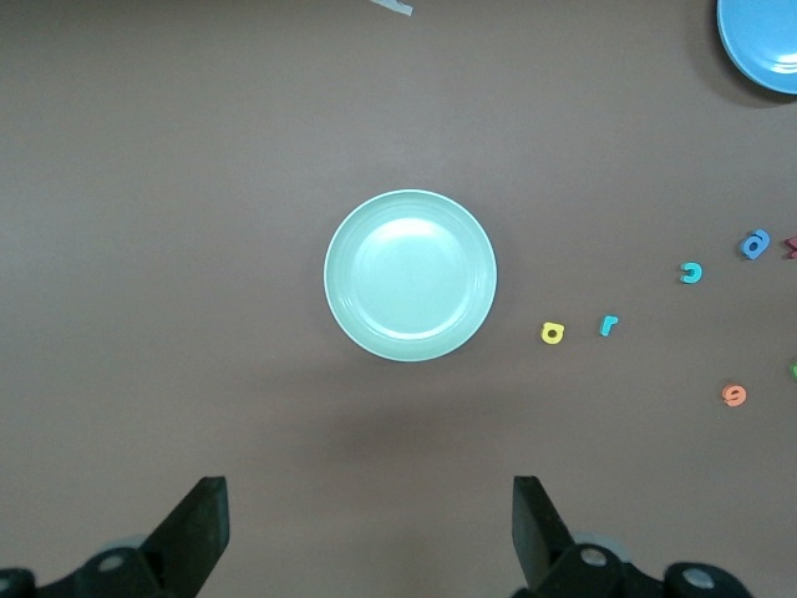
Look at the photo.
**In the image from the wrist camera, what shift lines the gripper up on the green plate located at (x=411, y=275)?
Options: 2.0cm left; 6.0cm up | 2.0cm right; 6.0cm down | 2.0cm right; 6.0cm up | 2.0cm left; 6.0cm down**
2.0cm right; 6.0cm up

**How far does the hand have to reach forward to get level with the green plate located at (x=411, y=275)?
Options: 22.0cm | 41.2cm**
41.2cm

